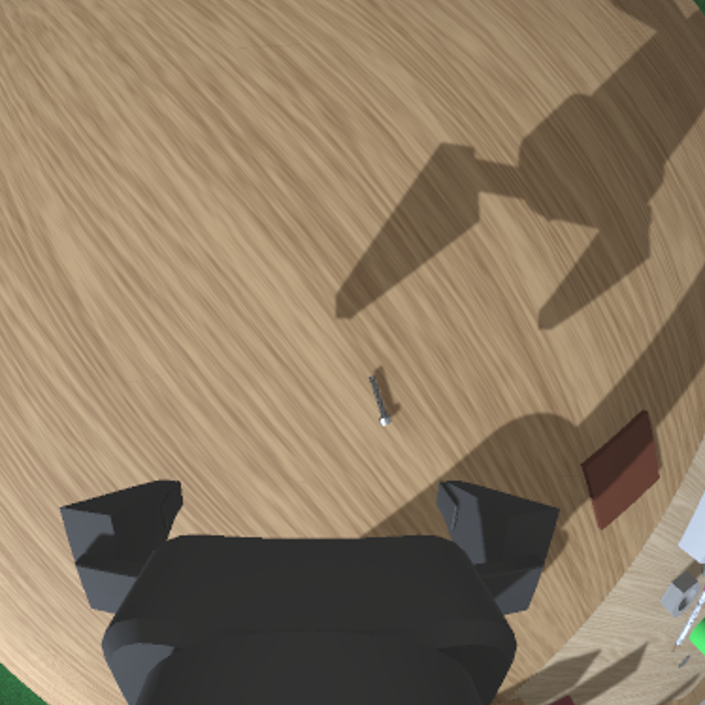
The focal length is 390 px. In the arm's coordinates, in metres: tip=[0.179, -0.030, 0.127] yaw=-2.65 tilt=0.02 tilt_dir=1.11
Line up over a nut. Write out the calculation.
Nut: pixel (679, 590)
Going straight down, the gripper lands at: (311, 443)
Offset right in the picture ≈ 0.332 m
Offset up in the picture ≈ -0.161 m
Picture right, in the arm's axes = (cos(yaw), sin(yaw)) = (cos(-2.65), sin(-2.65)) = (-0.882, -0.472)
Picture up, in the arm's axes = (-sin(yaw), cos(yaw)) = (0.472, -0.882)
Move = offset right × picture right + offset up × picture up = 0.332 × (-0.882, -0.472) + (-0.161) × (0.472, -0.882) = (-0.369, -0.015) m
New position = tip + move = (0.179, -0.030) + (-0.369, -0.015) = (-0.190, -0.045) m
Distance to move = √((-0.369)² + (-0.015)²) = 0.369 m
Lined up already (within 0.02 m)? 0.369 ≥ 0.02, so no
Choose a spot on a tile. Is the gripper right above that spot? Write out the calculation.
Tile: pixel (621, 470)
Going straight down, the gripper lands at: (311, 443)
Offset right in the picture ≈ 0.194 m
Offset up in the picture ≈ -0.026 m
Picture right, in the arm's axes = (cos(yaw), sin(yaw)) = (cos(-2.65), sin(-2.65)) = (-0.882, -0.472)
Picture up, in the arm's axes = (-sin(yaw), cos(yaw)) = (0.472, -0.882)
Move = offset right × picture right + offset up × picture up = 0.194 × (-0.882, -0.472) + (-0.026) × (0.472, -0.882) = (-0.183, -0.069) m
New position = tip + move = (0.179, -0.030) + (-0.183, -0.069) = (-0.004, -0.099) m
Distance to move = √((-0.183)² + (-0.069)²) = 0.196 m
Lined up (within 0.02 m)? 0.196 ≥ 0.02, so no
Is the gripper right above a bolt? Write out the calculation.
Bolt: pixel (379, 402)
Going straight down, the gripper lands at: (311, 443)
Offset right in the picture ≈ 0.032 m
Offset up in the picture ≈ 0.023 m
Picture right, in the arm's axes = (cos(yaw), sin(yaw)) = (cos(-2.65), sin(-2.65)) = (-0.882, -0.472)
Picture up, in the arm's axes = (-sin(yaw), cos(yaw)) = (0.472, -0.882)
Move = offset right × picture right + offset up × picture up = 0.032 × (-0.882, -0.472) + 0.023 × (0.472, -0.882) = (-0.017, -0.035) m
New position = tip + move = (0.179, -0.030) + (-0.017, -0.035) = (0.162, -0.065) m
Distance to move = √((-0.017)² + (-0.035)²) = 0.039 m
Lined up (within 0.02 m)? 0.039 ≥ 0.02, so no
